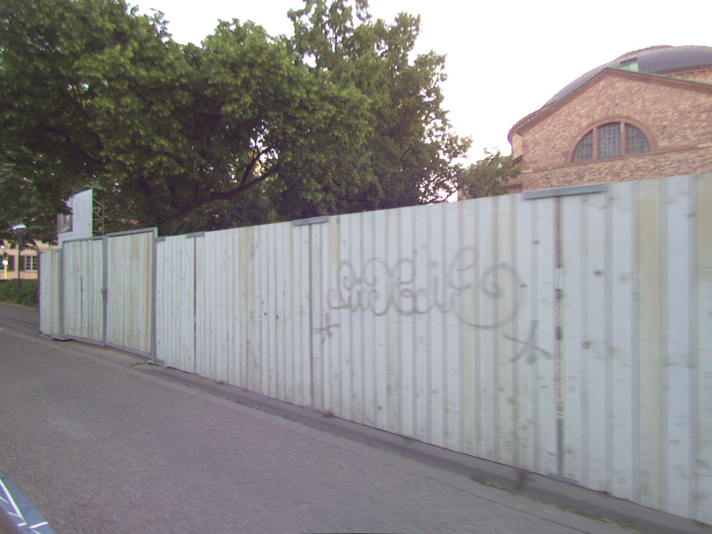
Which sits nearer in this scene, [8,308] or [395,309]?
[395,309]

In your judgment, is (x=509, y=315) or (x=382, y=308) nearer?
(x=509, y=315)

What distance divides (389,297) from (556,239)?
1498 mm

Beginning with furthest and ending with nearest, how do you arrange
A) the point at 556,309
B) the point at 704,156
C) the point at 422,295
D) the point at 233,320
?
1. the point at 704,156
2. the point at 233,320
3. the point at 422,295
4. the point at 556,309

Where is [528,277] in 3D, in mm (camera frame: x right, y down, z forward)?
(1258, 73, 3242)

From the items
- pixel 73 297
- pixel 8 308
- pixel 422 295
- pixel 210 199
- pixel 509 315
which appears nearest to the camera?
pixel 509 315

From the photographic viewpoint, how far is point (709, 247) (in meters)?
2.58

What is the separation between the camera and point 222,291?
5849mm

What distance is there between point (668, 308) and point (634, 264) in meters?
0.32

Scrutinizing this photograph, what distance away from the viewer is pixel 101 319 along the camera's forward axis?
8905 mm

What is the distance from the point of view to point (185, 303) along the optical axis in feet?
21.5

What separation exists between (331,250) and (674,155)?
1732 inches

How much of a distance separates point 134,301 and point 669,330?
7.78m

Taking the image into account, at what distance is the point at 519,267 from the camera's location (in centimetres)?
329

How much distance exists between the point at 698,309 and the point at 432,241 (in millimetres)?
1829

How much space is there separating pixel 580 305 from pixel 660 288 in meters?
0.46

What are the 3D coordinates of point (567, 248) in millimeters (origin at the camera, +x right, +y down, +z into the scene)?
(1465, -124, 3079)

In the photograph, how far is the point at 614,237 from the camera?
2.89 meters

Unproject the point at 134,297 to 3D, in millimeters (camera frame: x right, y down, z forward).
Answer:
(-3911, 514, 7831)

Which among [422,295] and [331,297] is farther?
[331,297]

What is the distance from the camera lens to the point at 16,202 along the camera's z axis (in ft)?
88.2

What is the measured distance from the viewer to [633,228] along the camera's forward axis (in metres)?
2.82

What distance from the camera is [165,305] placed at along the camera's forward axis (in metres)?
7.02
